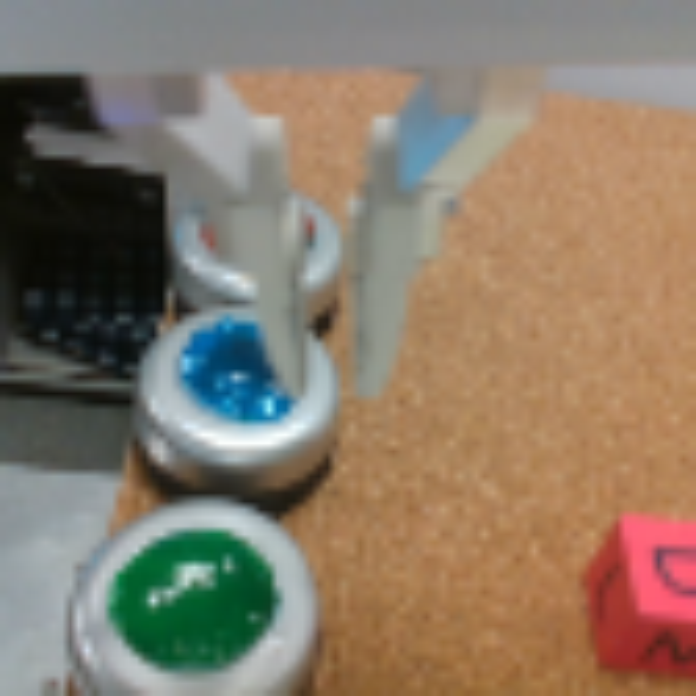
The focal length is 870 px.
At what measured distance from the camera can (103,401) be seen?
156.3 cm

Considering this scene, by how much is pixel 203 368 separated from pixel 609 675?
0.162 meters

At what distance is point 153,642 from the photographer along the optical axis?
8.69 inches

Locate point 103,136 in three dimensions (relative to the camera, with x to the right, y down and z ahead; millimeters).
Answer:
(-435, -367, 1511)

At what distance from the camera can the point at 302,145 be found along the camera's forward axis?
45.3 centimetres

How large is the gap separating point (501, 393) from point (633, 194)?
0.174 meters

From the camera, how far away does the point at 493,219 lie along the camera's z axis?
1.424ft

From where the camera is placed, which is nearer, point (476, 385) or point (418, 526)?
point (418, 526)

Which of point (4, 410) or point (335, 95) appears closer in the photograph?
point (335, 95)

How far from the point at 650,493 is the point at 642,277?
0.419 ft

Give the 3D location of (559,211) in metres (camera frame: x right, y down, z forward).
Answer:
(0.103, -0.071, 0.446)

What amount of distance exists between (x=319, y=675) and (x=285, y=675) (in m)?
0.035

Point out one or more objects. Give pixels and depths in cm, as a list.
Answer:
- green button [186,592]: 22.5 cm
- block [650,575]: 26.3 cm
- blue button [236,393]: 27.7 cm

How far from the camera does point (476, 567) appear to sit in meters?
0.298

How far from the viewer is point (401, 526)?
30.4 centimetres

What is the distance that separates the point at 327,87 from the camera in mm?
495

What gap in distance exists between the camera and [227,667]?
0.739 feet

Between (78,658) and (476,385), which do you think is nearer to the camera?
(78,658)
